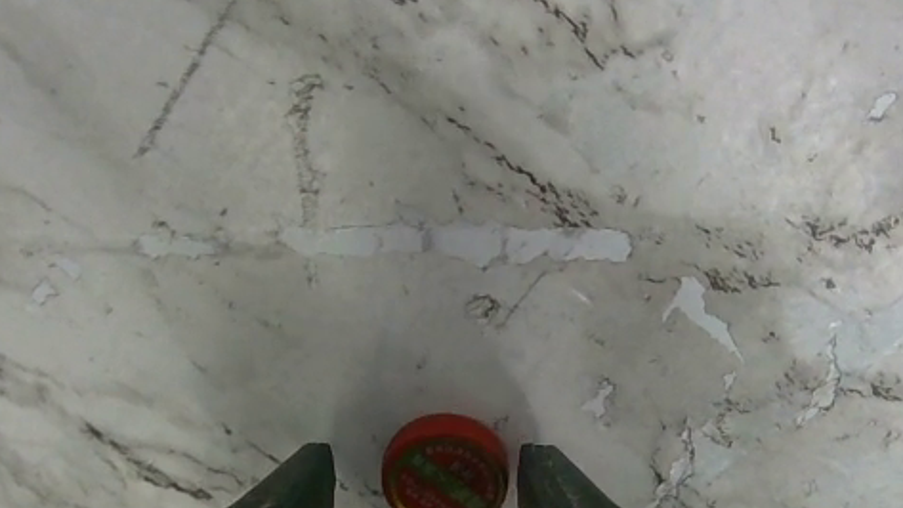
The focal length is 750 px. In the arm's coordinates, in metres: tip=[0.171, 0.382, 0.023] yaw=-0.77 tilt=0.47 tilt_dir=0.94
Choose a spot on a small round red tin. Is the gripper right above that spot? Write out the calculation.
Small round red tin: pixel (445, 472)
Spot straight below the gripper: (425, 456)
Gap right in the picture ~ 0.004 m
Gap up in the picture ~ -0.003 m
Picture right, in the arm's axes = (cos(yaw), sin(yaw)) = (cos(-0.77), sin(-0.77)) = (0.718, -0.696)
Picture up, in the arm's axes = (-sin(yaw), cos(yaw)) = (0.696, 0.718)
Move = gap right * picture right + gap up * picture up = 0.004 * (0.718, -0.696) + (-0.003) * (0.696, 0.718) = (0.001, -0.005) m
Goal = tip + move = (0.171, 0.382) + (0.001, -0.005) = (0.172, 0.377) m
Distance to move = sqrt(0.001**2 + (-0.005)**2) = 0.005 m
Lined up (within 0.02 m)? 0.005 < 0.02, so yes
